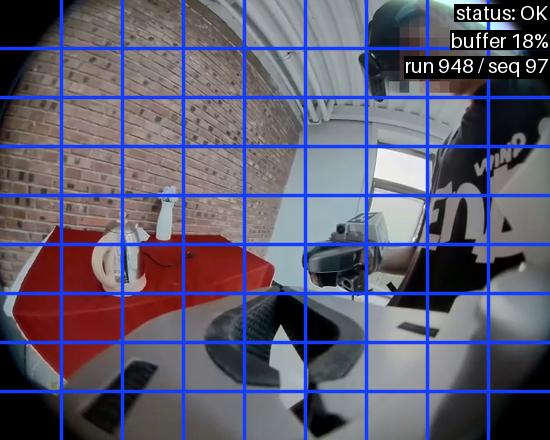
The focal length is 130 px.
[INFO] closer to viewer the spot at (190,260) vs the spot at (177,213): The spot at (190,260).
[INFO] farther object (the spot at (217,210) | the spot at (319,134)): The spot at (319,134).
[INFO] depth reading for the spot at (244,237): 1.484 m.
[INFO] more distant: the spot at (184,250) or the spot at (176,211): The spot at (176,211).
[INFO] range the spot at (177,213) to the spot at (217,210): 0.345 m.
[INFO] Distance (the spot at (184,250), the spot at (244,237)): 0.840 m.
